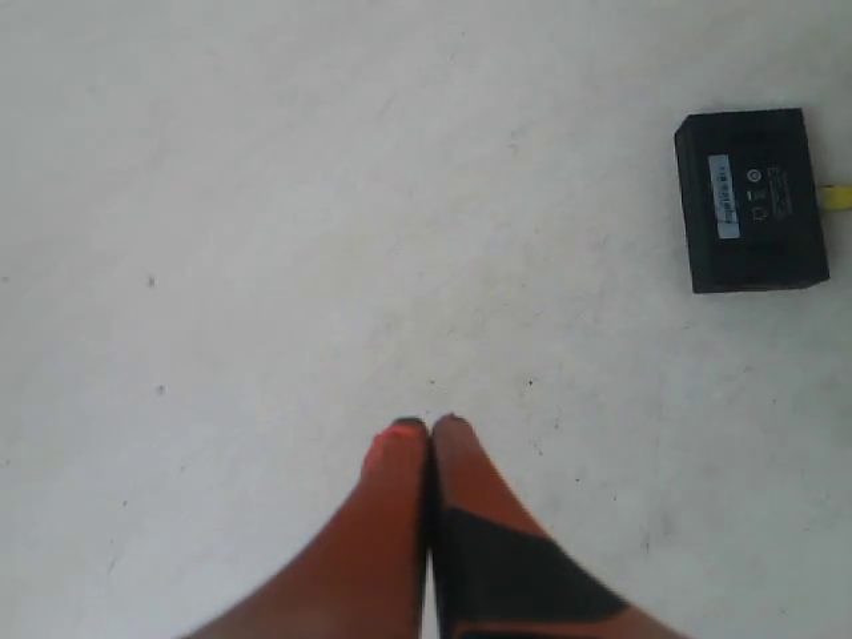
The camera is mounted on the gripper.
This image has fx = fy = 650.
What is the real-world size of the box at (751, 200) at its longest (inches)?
3.3
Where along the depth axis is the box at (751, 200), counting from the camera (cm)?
29.9
